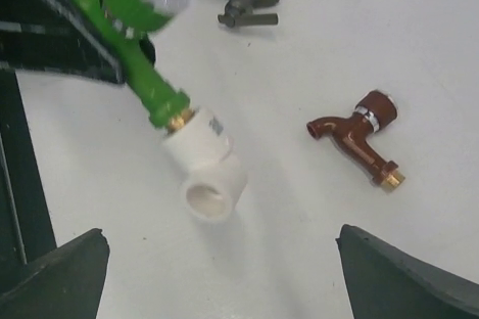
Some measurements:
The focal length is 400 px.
**Question:** Measure the gap from the fingertips to the white elbow fitting. Answer in centimetres.
**Answer:** Something like 8.4 cm.

